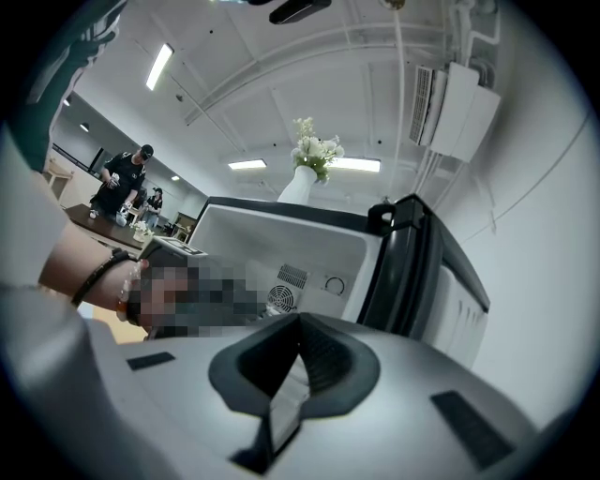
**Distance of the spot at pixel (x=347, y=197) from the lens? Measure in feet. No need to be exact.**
Looks like 10 feet.

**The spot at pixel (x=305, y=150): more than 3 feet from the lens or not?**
No.

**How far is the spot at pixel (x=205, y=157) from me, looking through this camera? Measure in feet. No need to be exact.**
The camera is 11 feet from the spot at pixel (x=205, y=157).

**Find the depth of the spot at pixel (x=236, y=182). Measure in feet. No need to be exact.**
It's roughly 15 feet from the lens.

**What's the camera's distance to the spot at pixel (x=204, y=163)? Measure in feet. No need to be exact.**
It's 11 feet away.

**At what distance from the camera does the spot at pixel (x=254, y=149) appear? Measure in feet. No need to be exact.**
Its depth is about 10 feet.

